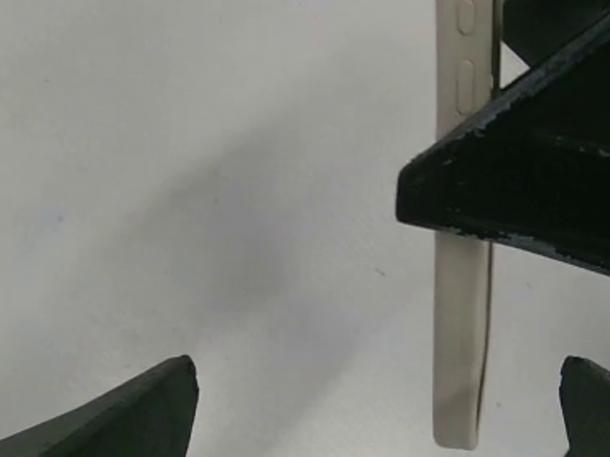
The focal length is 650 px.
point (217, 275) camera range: 14 inches.
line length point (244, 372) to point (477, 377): 8 inches.
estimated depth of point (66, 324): 13 inches.
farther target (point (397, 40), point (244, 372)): Point (397, 40).
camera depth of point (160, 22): 15 inches.
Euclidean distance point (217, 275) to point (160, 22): 6 inches.
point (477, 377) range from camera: 7 inches.
